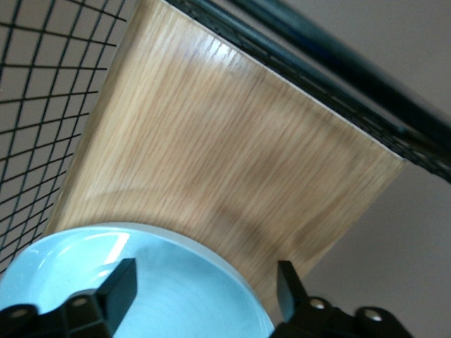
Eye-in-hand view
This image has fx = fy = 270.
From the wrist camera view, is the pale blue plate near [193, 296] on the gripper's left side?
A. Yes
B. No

A. Yes

